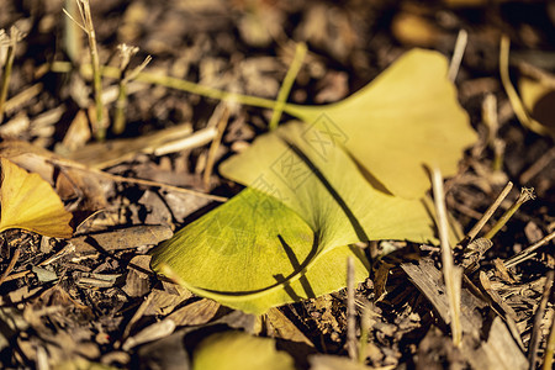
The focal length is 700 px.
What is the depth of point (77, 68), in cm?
23.4
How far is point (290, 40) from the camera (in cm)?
29.3
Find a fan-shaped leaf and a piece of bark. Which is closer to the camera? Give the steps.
Fan-shaped leaf: at (401, 123), depth ≈ 22.0 cm
Piece of bark: at (122, 238), depth ≈ 19.5 cm
Depths: 19.5 < 22.0
Answer: piece of bark
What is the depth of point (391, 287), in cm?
19.1
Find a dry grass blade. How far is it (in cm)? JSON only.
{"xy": [448, 259], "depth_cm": 16.9}
